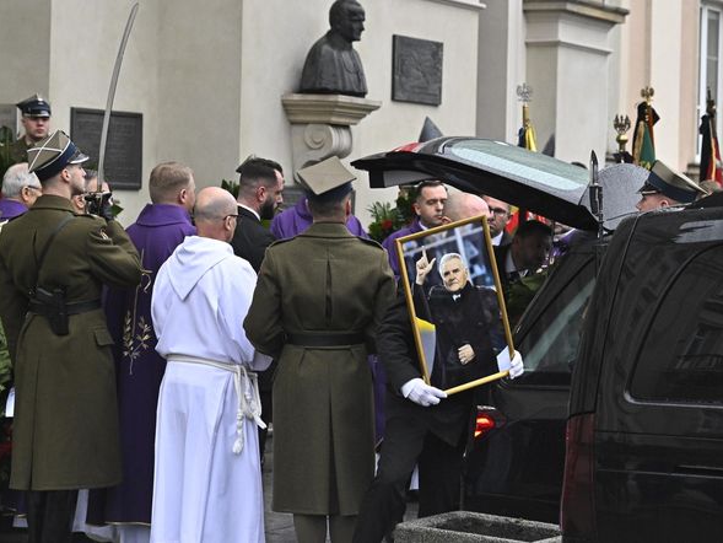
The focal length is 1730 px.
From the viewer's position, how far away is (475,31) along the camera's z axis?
1722cm

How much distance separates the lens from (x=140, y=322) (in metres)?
8.39

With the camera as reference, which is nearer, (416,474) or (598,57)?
(416,474)

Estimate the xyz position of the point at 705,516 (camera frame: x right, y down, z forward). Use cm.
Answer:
(89, 64, 450)

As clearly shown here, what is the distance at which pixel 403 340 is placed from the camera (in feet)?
23.7

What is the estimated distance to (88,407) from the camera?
317 inches

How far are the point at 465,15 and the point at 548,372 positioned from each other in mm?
10825

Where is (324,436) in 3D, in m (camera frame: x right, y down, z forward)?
(-0.16, 0.72, 7.55)

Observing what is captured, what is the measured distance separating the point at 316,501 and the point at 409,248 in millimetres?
1207

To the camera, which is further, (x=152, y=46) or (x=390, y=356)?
(x=152, y=46)

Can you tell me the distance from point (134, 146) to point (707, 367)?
9.87m

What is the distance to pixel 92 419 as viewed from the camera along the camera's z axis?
26.5ft

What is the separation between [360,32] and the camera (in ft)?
47.5

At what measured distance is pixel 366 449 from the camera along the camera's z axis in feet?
25.1

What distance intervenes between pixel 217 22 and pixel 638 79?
29.4 feet

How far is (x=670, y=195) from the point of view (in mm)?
7496

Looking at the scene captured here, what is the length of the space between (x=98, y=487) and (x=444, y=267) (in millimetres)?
2068

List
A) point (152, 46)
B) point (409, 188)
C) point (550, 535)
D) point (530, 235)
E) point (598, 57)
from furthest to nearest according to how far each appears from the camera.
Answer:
point (598, 57) > point (152, 46) > point (409, 188) > point (530, 235) > point (550, 535)

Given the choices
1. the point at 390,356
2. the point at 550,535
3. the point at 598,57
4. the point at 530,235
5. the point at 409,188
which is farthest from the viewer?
the point at 598,57

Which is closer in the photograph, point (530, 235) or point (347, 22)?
point (530, 235)

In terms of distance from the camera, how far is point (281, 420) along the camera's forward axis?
25.1 ft

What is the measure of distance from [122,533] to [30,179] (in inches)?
75.4

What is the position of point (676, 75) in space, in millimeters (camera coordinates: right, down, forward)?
(4056, -2517, 22284)
